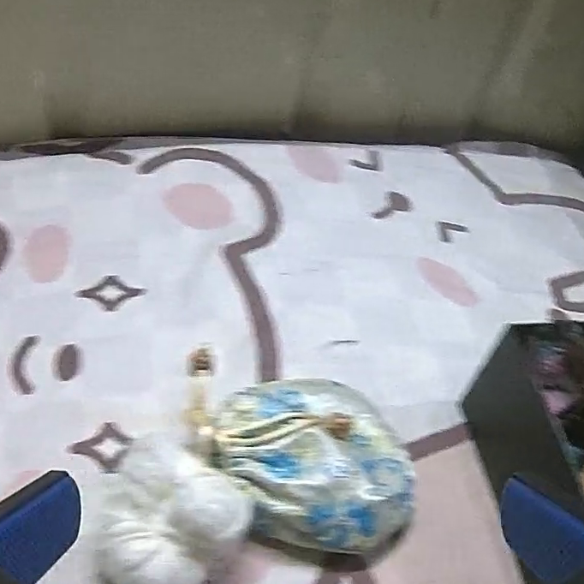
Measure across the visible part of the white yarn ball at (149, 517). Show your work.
Real size ~ 5.8 cm
Edge pixels: (106, 489), (222, 566)
Apparent size = sqrt((222 - 106)**2 + (566 - 489)**2) = 139 px
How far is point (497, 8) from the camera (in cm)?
43.5
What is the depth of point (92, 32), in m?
0.38
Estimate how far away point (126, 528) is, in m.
0.24
